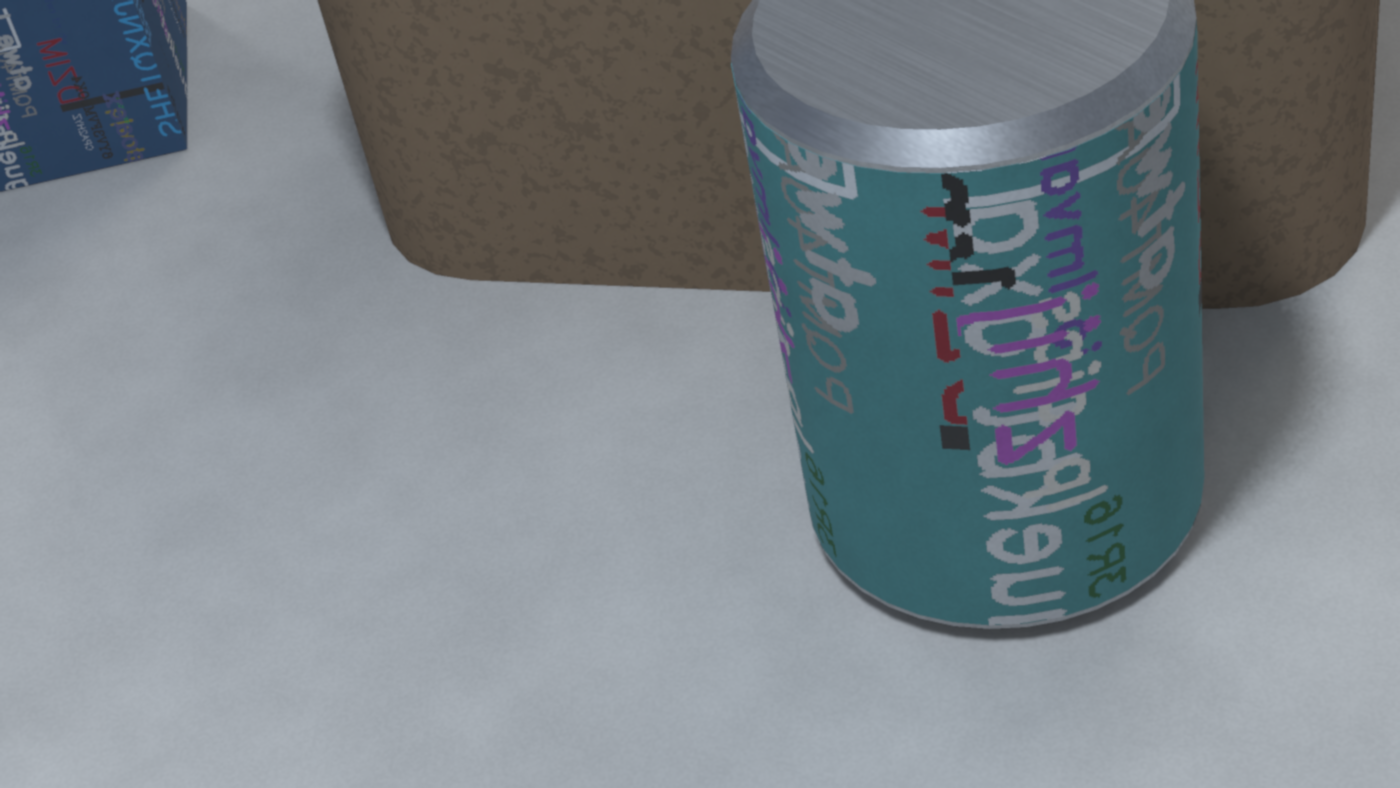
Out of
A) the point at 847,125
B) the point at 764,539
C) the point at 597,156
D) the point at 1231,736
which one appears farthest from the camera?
the point at 597,156

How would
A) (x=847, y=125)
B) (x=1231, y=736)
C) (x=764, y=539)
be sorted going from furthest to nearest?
(x=764, y=539) > (x=1231, y=736) > (x=847, y=125)

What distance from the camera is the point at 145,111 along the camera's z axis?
566 millimetres

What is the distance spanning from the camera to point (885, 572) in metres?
0.415

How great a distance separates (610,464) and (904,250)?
0.124m

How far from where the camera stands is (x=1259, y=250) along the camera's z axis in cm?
46.3

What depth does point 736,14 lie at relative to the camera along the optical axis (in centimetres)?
45.3

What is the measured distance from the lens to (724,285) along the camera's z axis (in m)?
0.502

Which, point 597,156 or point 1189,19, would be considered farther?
point 597,156

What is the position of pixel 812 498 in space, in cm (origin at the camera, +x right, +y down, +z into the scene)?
(2.1, 1.9, 42.7)

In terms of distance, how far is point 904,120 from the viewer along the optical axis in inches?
13.80

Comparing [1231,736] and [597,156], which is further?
[597,156]

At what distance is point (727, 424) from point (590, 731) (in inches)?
3.18

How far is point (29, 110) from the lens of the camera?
0.560 m

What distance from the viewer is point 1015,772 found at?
1.296ft

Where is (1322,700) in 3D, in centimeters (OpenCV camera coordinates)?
(10.5, 5.2, 39.6)

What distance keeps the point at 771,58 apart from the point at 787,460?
0.372ft

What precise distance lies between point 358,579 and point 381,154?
0.102 meters

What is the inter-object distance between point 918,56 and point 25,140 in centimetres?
28.3

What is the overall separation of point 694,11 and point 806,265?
0.317 ft

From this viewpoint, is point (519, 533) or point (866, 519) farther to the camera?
point (519, 533)

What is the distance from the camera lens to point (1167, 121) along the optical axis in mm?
359

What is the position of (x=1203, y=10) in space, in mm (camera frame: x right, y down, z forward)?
(92, -70, 427)
